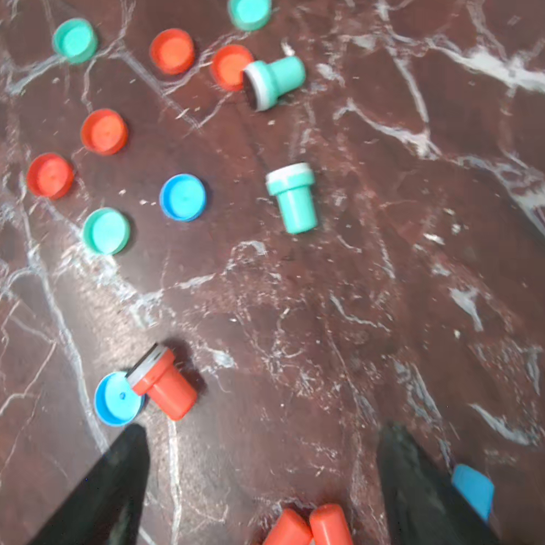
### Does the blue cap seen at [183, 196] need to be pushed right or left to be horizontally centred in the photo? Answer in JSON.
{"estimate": "right"}

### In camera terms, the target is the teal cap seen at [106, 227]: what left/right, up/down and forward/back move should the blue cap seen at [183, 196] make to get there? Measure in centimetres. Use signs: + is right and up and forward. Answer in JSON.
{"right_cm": -4.8, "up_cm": -1.8, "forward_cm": 0.1}

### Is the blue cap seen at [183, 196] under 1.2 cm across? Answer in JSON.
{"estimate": false}

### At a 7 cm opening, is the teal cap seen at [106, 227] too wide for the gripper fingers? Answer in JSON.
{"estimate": false}

